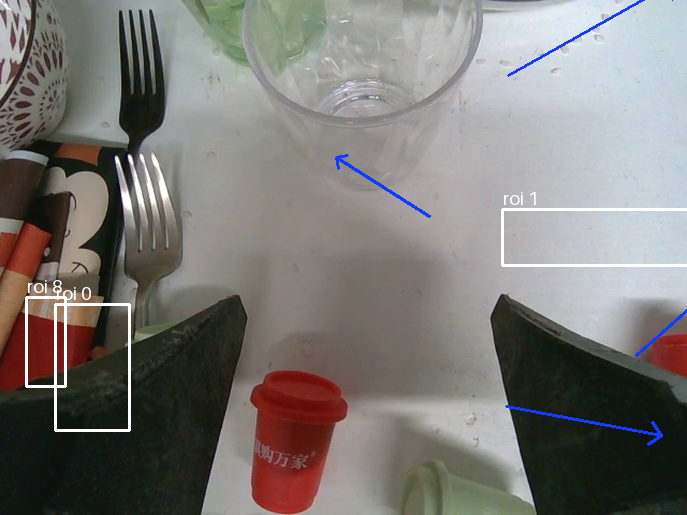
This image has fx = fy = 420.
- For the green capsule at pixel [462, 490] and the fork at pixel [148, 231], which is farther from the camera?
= fork
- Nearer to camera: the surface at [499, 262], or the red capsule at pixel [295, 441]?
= red capsule at pixel [295, 441]
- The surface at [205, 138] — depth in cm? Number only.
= 21.0
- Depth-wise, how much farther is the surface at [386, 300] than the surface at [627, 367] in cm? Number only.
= 10.8
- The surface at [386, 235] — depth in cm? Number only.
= 18.8
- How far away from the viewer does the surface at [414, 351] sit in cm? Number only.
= 17.5
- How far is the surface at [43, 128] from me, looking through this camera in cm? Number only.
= 19.2
